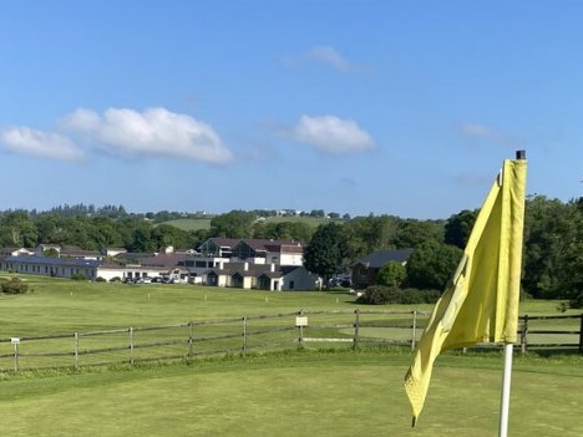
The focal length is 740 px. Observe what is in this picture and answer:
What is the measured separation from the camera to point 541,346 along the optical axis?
103 feet

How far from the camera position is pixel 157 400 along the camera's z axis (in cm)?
1808

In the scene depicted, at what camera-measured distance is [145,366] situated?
85.4 ft

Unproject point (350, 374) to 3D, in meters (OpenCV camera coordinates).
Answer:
(1.79, 4.72, 22.24)

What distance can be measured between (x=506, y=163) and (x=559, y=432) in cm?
982

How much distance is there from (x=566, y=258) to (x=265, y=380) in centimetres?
1342

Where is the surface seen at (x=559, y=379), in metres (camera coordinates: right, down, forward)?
(7.62, 4.57, 21.05)

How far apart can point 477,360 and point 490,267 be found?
68.8 ft

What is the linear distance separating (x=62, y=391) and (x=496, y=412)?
11.4m

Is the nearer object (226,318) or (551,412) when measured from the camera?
(551,412)

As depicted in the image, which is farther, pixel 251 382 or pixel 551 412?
pixel 251 382

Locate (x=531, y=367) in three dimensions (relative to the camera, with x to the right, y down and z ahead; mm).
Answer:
(7594, 4745, 23472)

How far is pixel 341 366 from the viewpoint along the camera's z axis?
78.8 feet

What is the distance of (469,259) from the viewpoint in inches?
247

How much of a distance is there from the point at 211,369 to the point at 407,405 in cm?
886

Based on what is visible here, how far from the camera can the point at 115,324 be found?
67322 millimetres

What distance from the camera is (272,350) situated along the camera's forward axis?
31.8 metres

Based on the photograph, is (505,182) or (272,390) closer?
(505,182)

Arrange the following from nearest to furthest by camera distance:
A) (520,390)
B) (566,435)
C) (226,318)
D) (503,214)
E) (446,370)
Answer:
(503,214), (566,435), (520,390), (446,370), (226,318)

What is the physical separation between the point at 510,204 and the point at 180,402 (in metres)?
13.3

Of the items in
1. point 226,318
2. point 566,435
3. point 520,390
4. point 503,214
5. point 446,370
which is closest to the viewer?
point 503,214

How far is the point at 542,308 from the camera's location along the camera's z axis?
7908cm

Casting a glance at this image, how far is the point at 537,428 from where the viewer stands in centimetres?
1431
